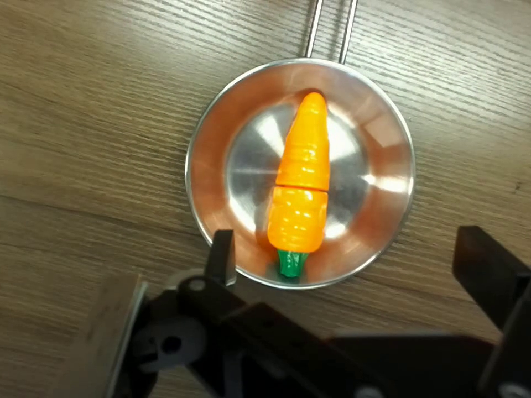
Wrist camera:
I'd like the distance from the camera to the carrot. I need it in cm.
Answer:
approx. 23.9 cm
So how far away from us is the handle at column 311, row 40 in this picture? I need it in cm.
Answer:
approx. 25.8 cm
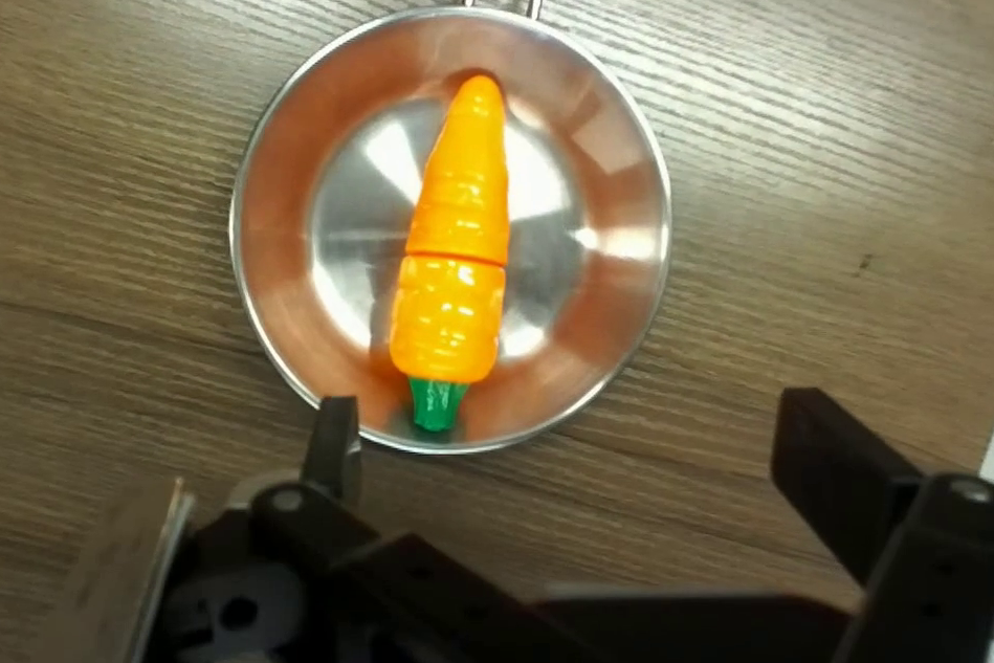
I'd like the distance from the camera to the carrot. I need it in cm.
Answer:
approx. 23.5 cm
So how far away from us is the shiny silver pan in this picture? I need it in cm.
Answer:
approx. 25.3 cm
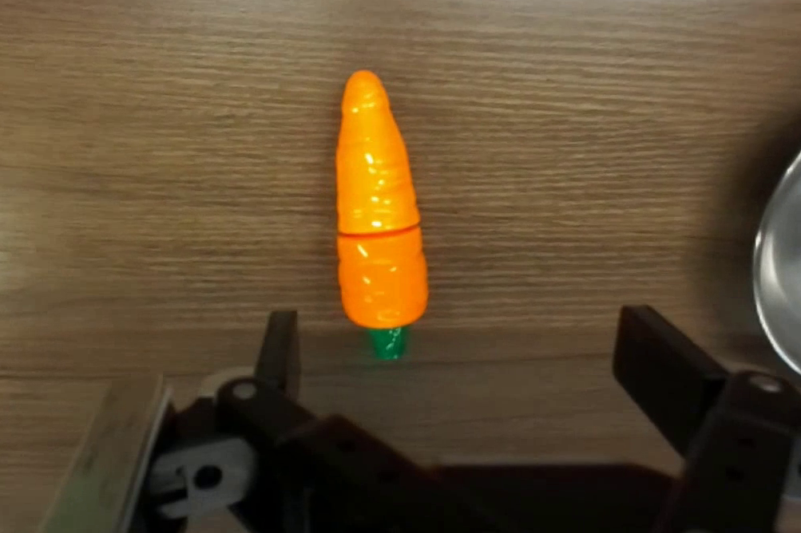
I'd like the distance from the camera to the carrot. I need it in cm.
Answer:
approx. 21.8 cm
